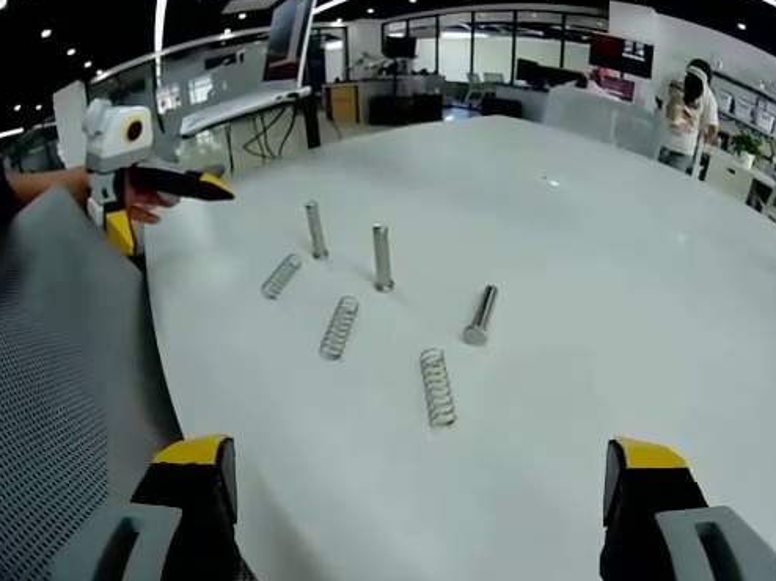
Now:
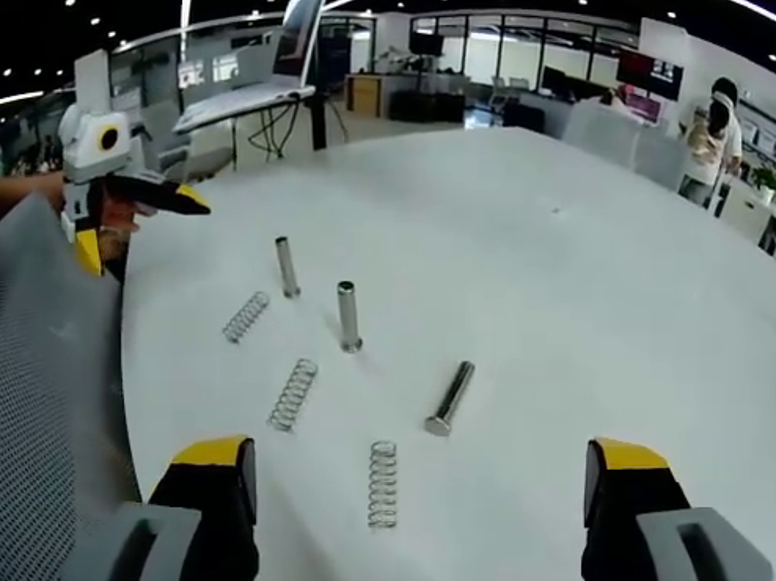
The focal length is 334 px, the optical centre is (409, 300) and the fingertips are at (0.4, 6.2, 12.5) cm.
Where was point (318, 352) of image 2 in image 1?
[355, 294]
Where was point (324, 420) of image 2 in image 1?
[369, 348]
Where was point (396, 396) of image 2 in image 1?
[431, 320]
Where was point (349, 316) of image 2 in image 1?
[382, 257]
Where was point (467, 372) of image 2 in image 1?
[492, 293]
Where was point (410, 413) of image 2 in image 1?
[448, 328]
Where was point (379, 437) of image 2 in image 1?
[425, 347]
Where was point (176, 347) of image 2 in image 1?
[214, 311]
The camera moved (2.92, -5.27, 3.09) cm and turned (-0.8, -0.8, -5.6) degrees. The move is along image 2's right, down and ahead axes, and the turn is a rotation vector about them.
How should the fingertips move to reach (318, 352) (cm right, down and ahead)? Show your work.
In image 1: (355, 294)
Lens distortion: small
With the camera's turn undone = (355, 294) rotated by (0.8, 0.8, 5.6) degrees = (361, 284)
Shift in y = 284 − 352 = -68 px
Pixels from centre = 284 − 300 = -16 px
Depth = (focal length × move down − pixels from centre × move ahead) ÷ shift = (334 × (-5.27) − (-16) × 3.09) ÷ (-68) = (-1760.18 − (-49.44)) ÷ (-68) = -1710.74 ÷ (-68) = 25.2 cm
Right of the camera ≈ -7.1 cm
Down from the camera ≈ 4.1 cm
From the fingertips = (right, down, depth) − fingertips = (-7.1, 4.1, 25.2) − (0.4, 6.2, 12.5) = (-7.5, -2.1, 12.7) cm
Between the fingers? no
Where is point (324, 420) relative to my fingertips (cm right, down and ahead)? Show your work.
In image 1: (369, 348)
Lens distortion: too large to triangulate
Depth by eye ≈ 20.6 cm
Right of the camera ≈ -5.6 cm
Down from the camera ≈ 8.0 cm
From the fingertips = (right, down, depth) − fingertips = (-5.6, 8.0, 20.6) − (0.4, 6.2, 12.5) = (-6.0, 1.8, 8.1) cm
Between the fingers? no
